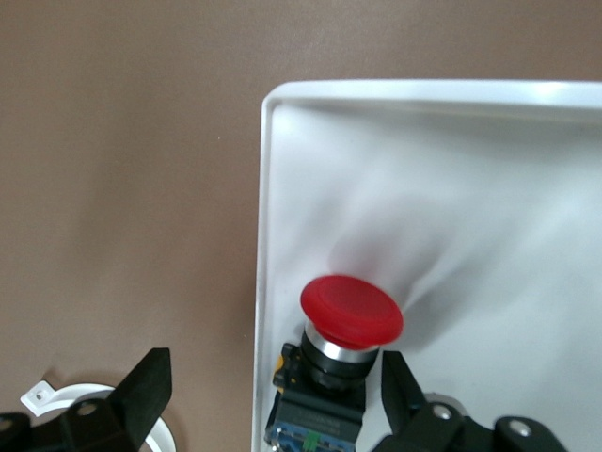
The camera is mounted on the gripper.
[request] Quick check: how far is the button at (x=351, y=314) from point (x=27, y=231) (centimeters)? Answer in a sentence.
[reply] Measured point to point, the button at (x=351, y=314) and point (x=27, y=231) are 33.5 cm apart.
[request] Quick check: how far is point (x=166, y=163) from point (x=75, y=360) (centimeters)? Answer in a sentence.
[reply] Measured point to point, point (x=166, y=163) and point (x=75, y=360) are 23.3 cm apart.
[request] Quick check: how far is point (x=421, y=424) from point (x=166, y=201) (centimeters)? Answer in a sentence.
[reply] Measured point to point, point (x=421, y=424) and point (x=166, y=201) are 26.6 cm apart.
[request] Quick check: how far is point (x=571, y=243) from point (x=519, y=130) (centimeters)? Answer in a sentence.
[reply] Measured point to point, point (x=571, y=243) and point (x=519, y=130) are 4.9 cm apart.
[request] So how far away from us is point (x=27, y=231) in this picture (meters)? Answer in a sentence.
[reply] Seen from the camera, point (x=27, y=231) lies at a depth of 0.330 m.
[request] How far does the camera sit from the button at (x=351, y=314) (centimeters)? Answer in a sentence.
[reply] From where the picture was taken, the button at (x=351, y=314) is about 13.4 cm away.
